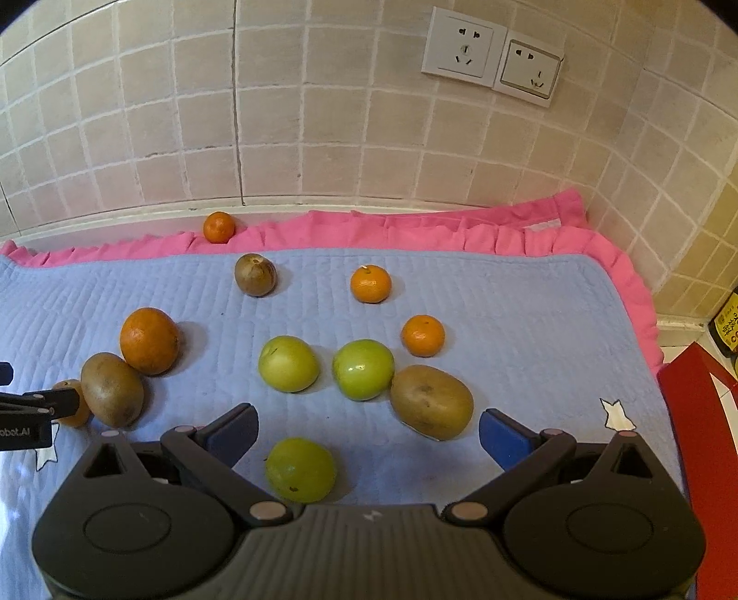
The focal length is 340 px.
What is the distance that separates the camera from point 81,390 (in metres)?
0.217

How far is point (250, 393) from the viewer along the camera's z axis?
0.896 ft

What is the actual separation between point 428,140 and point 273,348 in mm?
307

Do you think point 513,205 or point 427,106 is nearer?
point 427,106

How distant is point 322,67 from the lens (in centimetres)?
29.3

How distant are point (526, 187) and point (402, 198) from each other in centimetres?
18.5

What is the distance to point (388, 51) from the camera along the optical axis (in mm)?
285

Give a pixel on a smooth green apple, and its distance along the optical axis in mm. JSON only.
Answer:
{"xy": [300, 470], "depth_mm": 203}

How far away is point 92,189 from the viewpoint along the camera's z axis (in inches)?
13.36

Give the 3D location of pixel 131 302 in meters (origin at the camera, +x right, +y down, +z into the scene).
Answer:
(-0.268, -0.026, 0.315)

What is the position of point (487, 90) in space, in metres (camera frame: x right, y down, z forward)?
(0.137, -0.280, 0.323)

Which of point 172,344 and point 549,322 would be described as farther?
point 549,322

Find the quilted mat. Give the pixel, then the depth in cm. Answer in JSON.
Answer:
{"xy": [531, 323], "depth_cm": 36.2}

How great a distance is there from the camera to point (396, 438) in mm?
265

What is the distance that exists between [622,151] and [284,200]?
0.495m

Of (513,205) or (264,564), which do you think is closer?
(264,564)

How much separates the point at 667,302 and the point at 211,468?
538 mm

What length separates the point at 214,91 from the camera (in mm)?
291

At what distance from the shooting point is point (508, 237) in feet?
1.432
